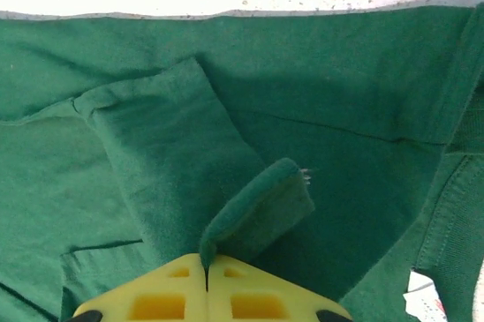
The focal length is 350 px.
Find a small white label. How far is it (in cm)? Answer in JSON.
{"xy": [424, 305], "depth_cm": 18.2}
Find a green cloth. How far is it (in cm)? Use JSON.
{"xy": [66, 144], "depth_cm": 29.5}
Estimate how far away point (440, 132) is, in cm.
17.6
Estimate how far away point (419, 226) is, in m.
0.185
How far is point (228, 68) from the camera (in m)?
0.234
